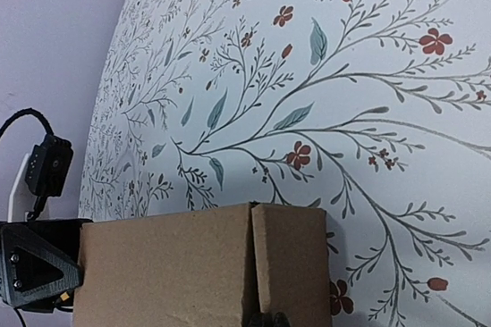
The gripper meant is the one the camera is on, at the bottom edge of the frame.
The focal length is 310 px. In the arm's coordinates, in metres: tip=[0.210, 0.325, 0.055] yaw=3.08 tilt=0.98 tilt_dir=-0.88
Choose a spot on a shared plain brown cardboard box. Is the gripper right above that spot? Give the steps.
Shared plain brown cardboard box: pixel (175, 285)
Spot straight below the gripper: (345, 298)
Error right in the picture ≈ -0.048 m
Error up in the picture ≈ 0.009 m
Picture right, in the arm's axes = (cos(yaw), sin(yaw)) = (cos(3.08), sin(3.08)) = (-0.998, 0.062)
Picture up, in the arm's axes = (-sin(yaw), cos(yaw)) = (-0.062, -0.998)
Move = error right × picture right + error up × picture up = -0.048 × (-0.998, 0.062) + 0.009 × (-0.062, -0.998) = (0.047, -0.012) m
Goal = tip + move = (0.210, 0.325) + (0.047, -0.012) = (0.257, 0.313) m
Distance to move = √(0.047² + (-0.012)²) = 0.049 m
Lined up (within 0.02 m)? 0.049 ≥ 0.02, so no
